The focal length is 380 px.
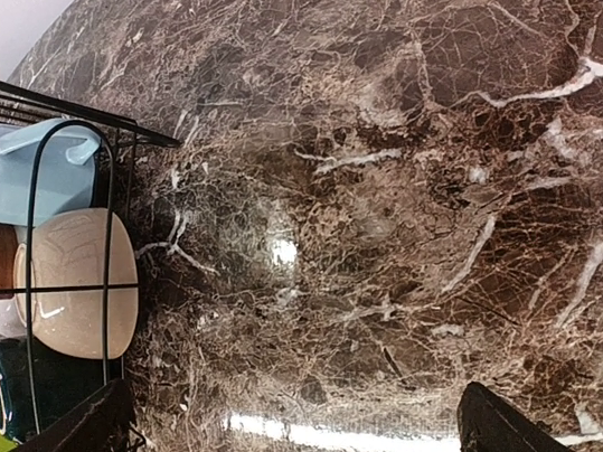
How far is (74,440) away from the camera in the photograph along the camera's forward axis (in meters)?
0.063

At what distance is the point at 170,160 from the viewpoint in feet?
0.870

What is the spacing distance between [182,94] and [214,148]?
0.060 meters

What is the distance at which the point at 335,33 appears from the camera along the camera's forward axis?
20.3cm

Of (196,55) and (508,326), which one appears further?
(196,55)

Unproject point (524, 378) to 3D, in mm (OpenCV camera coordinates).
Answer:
(100, 69, 144)

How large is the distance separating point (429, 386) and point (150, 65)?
0.312 m

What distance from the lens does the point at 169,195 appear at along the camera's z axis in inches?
10.36

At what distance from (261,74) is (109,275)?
0.158 meters

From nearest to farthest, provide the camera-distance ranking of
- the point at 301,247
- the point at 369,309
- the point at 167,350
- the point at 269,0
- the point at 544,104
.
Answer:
1. the point at 544,104
2. the point at 369,309
3. the point at 301,247
4. the point at 269,0
5. the point at 167,350

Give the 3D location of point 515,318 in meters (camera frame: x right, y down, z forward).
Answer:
(0.095, 0.041, 0.149)

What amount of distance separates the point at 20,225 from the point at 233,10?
240 mm

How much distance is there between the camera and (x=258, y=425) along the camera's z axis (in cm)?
21.4

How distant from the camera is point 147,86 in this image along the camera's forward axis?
29.0cm

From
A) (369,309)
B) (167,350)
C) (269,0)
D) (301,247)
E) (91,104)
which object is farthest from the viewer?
(91,104)

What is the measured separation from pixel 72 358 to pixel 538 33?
363mm

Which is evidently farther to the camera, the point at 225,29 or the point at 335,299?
the point at 225,29

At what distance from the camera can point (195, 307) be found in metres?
0.244

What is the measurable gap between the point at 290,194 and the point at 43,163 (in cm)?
18.9

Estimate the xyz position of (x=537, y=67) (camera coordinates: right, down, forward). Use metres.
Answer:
(0.112, -0.074, 0.147)

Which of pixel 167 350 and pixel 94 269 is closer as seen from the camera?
pixel 94 269

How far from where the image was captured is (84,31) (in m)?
0.376

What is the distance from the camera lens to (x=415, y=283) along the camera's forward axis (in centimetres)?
17.4
